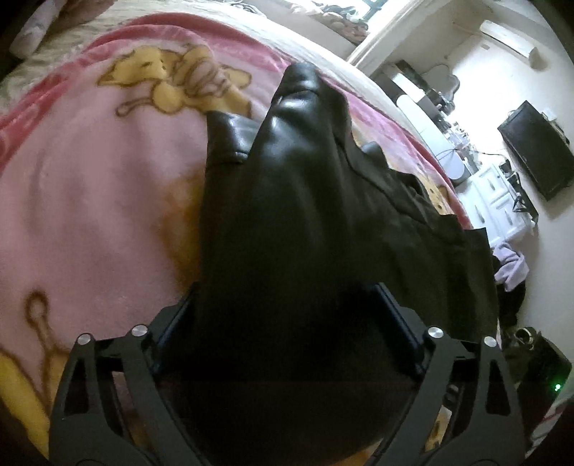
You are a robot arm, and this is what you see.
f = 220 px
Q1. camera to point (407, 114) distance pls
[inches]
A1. about 66.8 inches

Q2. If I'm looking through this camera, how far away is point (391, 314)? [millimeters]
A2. about 83 millimeters

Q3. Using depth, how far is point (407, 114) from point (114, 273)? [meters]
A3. about 2.330 meters

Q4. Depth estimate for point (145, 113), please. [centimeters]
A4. about 13.9 centimeters

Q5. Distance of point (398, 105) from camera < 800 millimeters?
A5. no

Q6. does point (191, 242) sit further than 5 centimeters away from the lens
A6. yes

